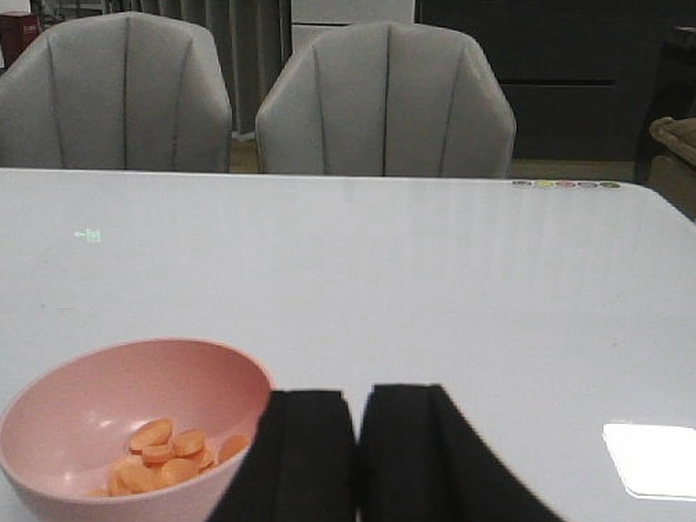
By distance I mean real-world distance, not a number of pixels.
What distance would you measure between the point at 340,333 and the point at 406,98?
0.81m

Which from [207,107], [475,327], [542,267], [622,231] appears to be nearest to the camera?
[475,327]

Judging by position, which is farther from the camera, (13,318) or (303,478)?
(13,318)

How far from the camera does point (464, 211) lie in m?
0.78

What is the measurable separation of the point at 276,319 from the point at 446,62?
815mm

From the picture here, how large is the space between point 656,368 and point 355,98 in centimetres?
87.5

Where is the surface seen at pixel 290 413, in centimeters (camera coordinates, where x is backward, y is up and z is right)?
(-10.8, -2.4, -0.9)

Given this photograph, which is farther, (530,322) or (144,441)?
(530,322)

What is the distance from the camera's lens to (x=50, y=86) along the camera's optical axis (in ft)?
4.12

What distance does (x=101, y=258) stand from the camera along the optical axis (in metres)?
0.66

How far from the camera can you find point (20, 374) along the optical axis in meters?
0.48

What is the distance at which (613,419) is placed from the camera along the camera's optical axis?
43.2cm

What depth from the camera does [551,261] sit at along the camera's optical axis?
65.5 cm

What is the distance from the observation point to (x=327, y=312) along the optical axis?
22.11 inches

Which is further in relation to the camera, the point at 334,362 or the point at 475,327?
the point at 475,327

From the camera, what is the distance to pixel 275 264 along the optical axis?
2.141 feet

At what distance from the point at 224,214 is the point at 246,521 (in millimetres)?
715

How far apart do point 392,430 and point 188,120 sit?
1.21 meters

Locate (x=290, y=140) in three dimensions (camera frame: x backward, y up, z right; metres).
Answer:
(-1.203, 0.215, -0.102)

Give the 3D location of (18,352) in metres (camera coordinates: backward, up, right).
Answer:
(-0.506, -0.068, -0.243)

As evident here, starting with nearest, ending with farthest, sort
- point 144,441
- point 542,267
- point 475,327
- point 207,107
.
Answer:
point 144,441, point 475,327, point 542,267, point 207,107

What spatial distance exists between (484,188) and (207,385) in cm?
54.7

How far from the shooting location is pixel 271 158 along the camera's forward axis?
119.0 cm
